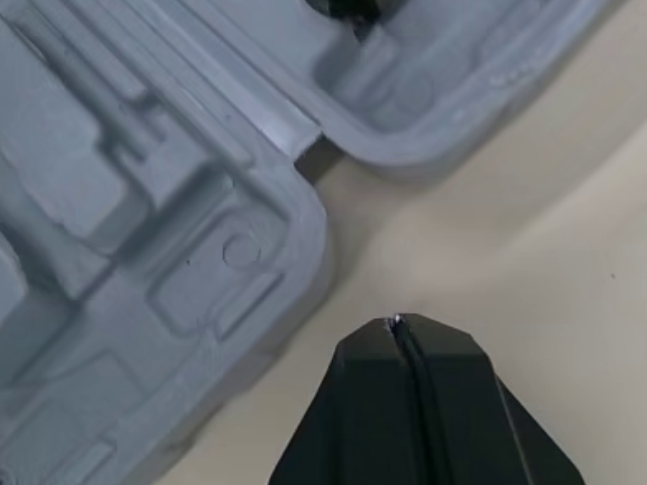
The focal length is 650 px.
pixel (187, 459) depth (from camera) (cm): 12.6
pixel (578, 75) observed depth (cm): 12.6
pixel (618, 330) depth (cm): 11.4
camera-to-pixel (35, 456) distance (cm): 13.1
